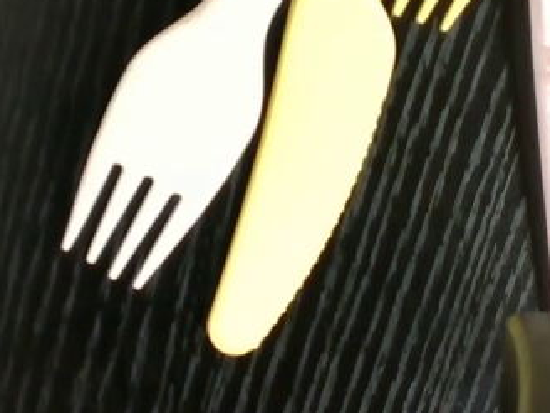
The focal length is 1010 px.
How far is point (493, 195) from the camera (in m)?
0.21
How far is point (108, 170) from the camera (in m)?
0.20
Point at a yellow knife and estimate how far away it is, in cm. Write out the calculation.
Location: (339, 46)
Edges: (272, 92), (376, 119)
Size in the image = sqrt((376 - 272)^2 + (119 - 92)^2) = 107 px
Actual size ≈ 2.1 cm
Distance = focal length * actual size / size in the image = 1010 * 2.1 / 107 = 19.8 cm
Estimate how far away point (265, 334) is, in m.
0.21
